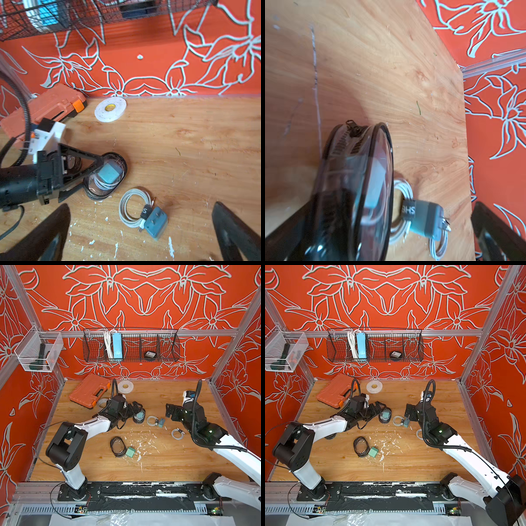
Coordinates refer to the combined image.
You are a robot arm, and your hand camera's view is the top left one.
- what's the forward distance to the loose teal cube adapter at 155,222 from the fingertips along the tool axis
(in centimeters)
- Roughly 9.7 cm.
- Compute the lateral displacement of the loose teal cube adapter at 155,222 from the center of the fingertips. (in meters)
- Right by 0.023 m.
